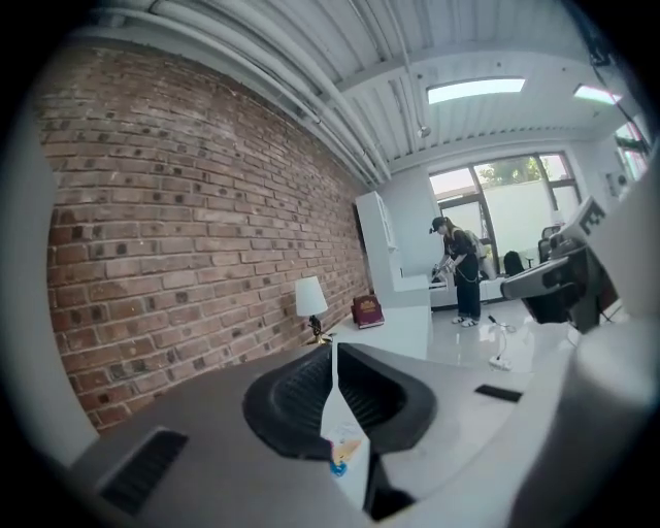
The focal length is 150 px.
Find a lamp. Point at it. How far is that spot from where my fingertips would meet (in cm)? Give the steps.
Where the fingertips would meet: at (343, 336), depth ≈ 11.0 cm
Lamp: at (310, 301), depth ≈ 70.4 cm
Forward = object depth - fingertip depth = 70.4 - 11.0 = 59.4 cm
Right of the fingertips ≈ -11.0 cm
Down from the fingertips ≈ 11.7 cm
Straight-line distance = sqrt(forward^2 + right^2 + down^2) = sqrt(59.4^2 + (-11.0)^2 + 11.7^2) = 61.5 cm
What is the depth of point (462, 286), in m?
1.857
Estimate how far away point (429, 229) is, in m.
2.367
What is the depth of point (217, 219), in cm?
52.6
